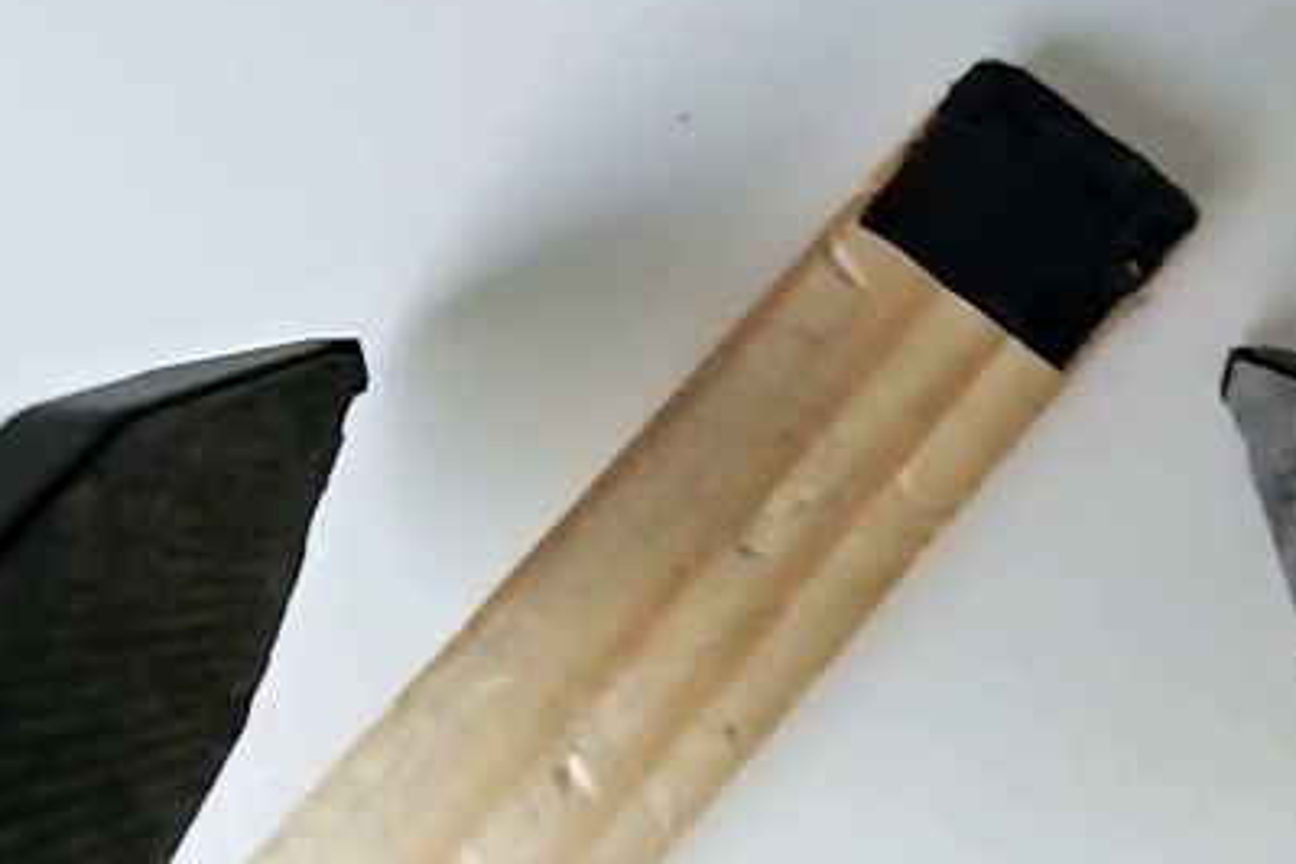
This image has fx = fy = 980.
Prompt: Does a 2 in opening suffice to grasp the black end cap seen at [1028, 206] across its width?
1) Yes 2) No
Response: 1

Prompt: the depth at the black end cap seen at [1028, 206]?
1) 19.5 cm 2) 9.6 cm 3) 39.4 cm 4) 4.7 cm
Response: 2

